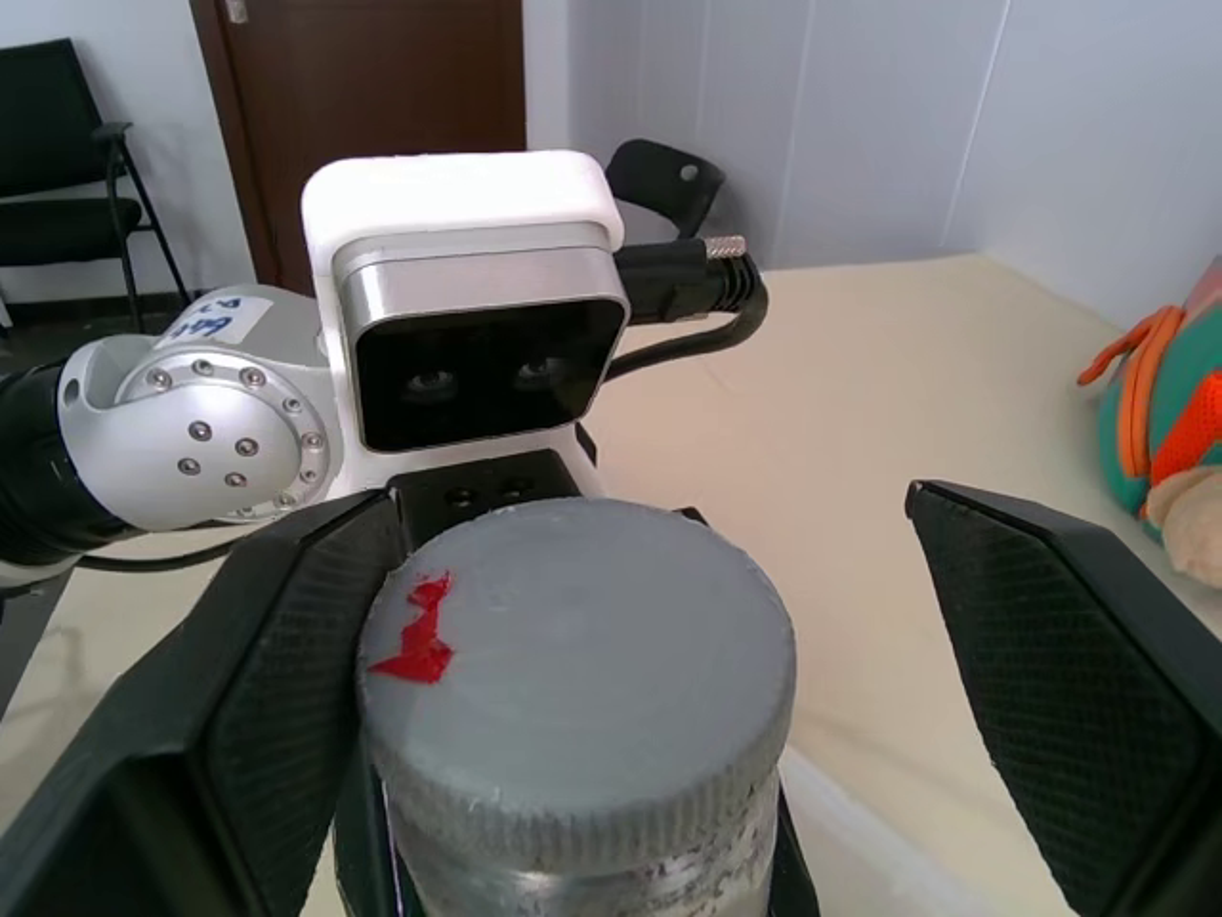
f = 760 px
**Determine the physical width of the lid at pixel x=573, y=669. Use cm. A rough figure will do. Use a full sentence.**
The real width of the lid at pixel x=573, y=669 is roughly 4 cm.

